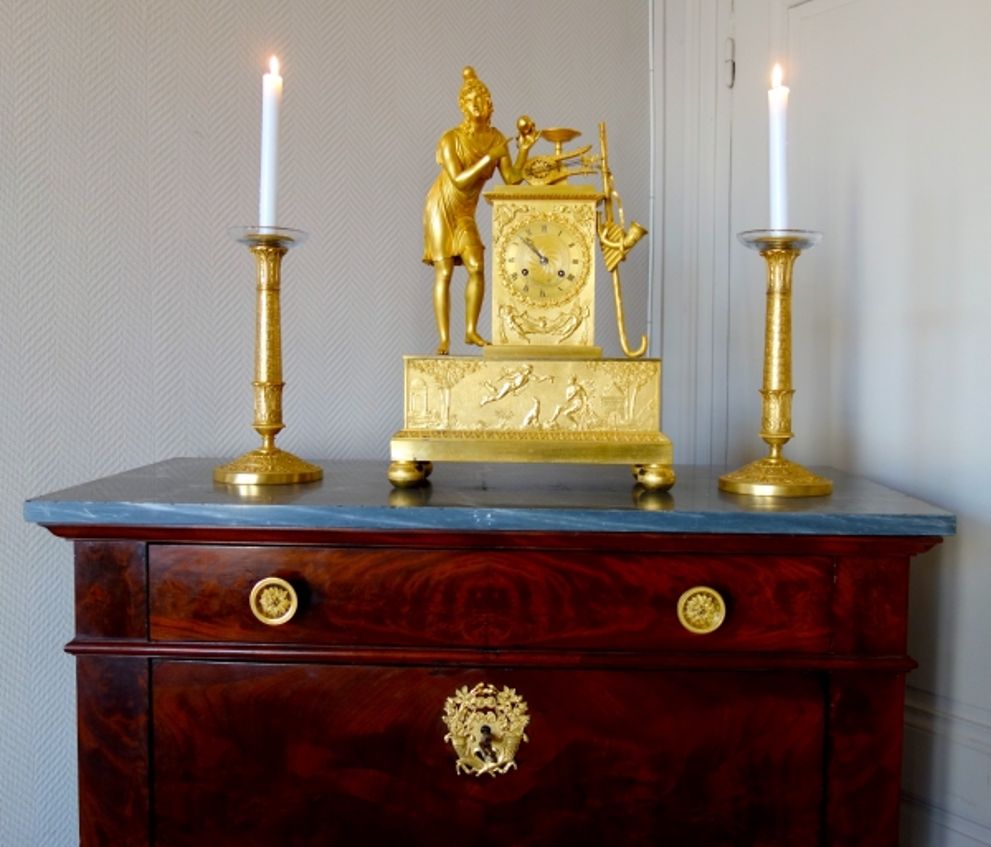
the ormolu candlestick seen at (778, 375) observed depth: 1.52 meters
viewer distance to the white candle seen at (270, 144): 1.52 meters
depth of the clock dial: 1.54 meters
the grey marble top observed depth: 1.44 meters
